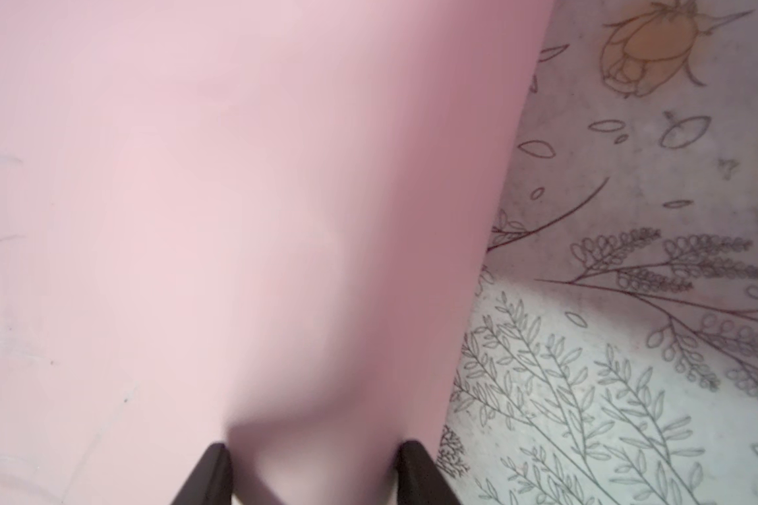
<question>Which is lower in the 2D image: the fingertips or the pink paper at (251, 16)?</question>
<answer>the fingertips</answer>
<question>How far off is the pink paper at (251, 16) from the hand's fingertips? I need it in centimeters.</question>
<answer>8.5</answer>
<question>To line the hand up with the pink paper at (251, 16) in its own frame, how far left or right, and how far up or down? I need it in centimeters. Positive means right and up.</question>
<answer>[-1.0, 8.2]</answer>
